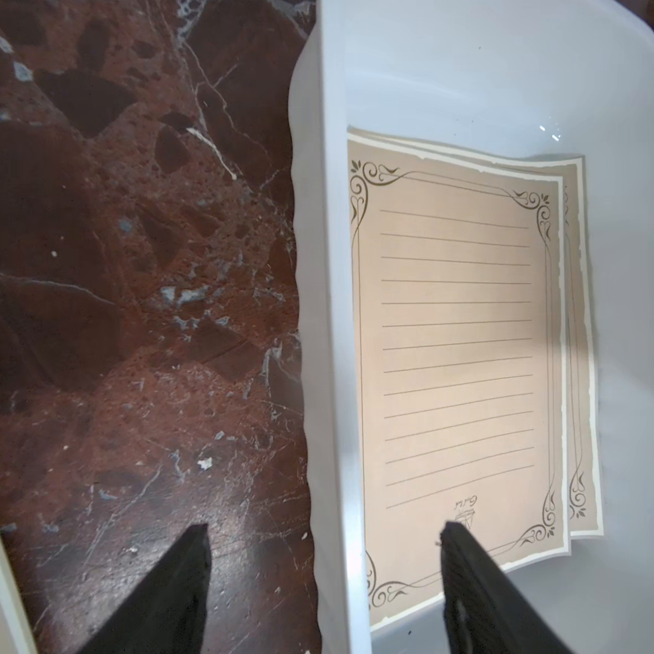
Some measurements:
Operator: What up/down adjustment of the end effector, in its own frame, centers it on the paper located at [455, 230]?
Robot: 3.6cm up
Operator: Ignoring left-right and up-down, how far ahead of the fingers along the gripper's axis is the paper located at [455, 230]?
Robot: 17.1cm
